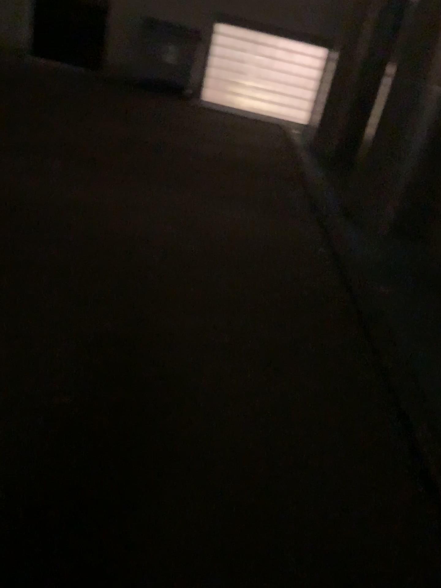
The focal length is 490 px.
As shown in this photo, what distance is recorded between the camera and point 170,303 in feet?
9.48

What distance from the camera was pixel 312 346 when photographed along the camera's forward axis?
273 cm

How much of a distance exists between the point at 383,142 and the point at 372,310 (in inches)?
81.4

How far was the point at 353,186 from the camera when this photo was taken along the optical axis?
4918 millimetres

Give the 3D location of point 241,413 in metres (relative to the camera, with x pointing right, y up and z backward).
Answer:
(0.09, -0.55, -2.15)

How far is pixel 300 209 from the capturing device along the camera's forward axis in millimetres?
4977

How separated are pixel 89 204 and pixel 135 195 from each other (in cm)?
54

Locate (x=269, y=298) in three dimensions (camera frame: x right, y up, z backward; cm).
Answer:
(31, -7, -316)

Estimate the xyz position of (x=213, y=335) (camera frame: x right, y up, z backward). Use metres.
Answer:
(-0.03, -0.26, -2.67)

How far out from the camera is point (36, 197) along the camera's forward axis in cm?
399

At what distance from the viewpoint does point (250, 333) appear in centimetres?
275

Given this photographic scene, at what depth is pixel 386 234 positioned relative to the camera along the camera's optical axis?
182 inches

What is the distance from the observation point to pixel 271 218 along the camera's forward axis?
15.0 feet

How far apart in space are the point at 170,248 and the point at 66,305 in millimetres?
1115

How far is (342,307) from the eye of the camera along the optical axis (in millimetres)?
3193
